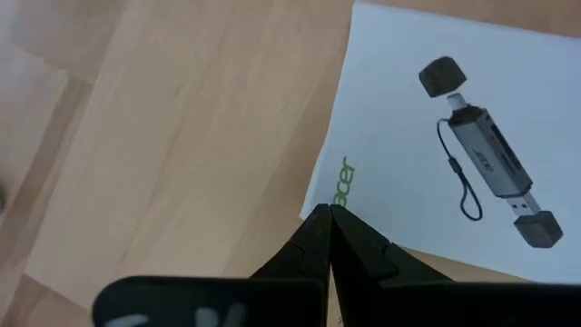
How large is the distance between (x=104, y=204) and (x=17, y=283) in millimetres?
61

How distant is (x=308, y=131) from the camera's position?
120 millimetres

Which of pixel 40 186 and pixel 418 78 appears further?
pixel 40 186

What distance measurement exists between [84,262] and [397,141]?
149mm

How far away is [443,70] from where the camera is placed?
0.366 feet

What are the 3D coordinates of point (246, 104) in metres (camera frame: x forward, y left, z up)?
(0.121, 0.019, 0.026)

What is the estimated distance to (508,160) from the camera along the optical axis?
10.8 centimetres

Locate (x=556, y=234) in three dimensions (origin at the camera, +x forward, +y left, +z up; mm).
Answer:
(108, -98, -25)

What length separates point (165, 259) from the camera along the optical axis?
13.1 cm

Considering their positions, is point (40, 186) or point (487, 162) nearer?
point (487, 162)

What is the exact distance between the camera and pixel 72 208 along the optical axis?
13.3 centimetres

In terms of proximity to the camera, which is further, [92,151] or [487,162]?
[92,151]

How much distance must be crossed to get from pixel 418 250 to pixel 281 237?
55 millimetres

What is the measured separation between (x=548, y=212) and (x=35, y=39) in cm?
22.1

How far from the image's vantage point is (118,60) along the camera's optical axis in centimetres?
12.5

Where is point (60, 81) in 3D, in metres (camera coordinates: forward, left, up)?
(0.129, 0.103, 0.038)

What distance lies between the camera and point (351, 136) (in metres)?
0.118

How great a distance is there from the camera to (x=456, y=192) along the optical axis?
0.112m

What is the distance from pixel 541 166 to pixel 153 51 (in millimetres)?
159

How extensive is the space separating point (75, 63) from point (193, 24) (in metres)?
0.056

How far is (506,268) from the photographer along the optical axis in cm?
11.1
